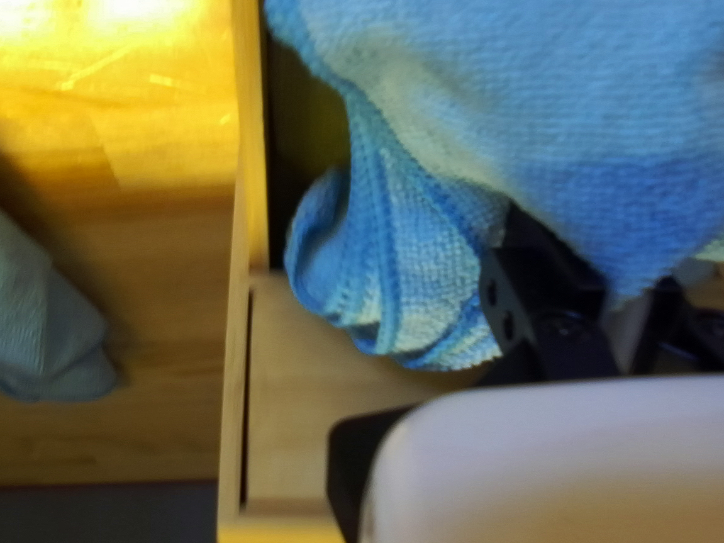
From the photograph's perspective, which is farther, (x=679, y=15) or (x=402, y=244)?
(x=402, y=244)

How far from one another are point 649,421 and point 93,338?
0.325m

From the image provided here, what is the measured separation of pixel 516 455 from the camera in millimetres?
72

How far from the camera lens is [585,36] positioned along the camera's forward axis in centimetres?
11.3

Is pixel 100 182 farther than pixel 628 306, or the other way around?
pixel 100 182

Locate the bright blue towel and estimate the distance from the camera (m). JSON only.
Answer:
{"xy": [536, 121], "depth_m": 0.118}

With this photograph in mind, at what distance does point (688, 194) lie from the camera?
119mm

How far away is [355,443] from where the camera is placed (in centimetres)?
9.8

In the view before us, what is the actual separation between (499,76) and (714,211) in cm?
4.4

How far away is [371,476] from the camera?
0.076m

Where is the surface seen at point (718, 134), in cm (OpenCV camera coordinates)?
(5.8, -2.3, 11.7)

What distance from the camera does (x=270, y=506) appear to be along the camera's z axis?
6.86 inches

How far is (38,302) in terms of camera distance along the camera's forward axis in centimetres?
29.6

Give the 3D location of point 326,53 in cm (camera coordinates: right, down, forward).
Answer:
(-0.7, -4.1, 12.4)

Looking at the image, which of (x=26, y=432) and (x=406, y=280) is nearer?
(x=406, y=280)

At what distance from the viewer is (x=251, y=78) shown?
0.158 metres

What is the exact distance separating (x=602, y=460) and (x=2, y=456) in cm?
57.5

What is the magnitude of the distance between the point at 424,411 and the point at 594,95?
66 mm

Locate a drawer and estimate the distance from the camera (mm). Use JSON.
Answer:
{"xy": [292, 407], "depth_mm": 191}
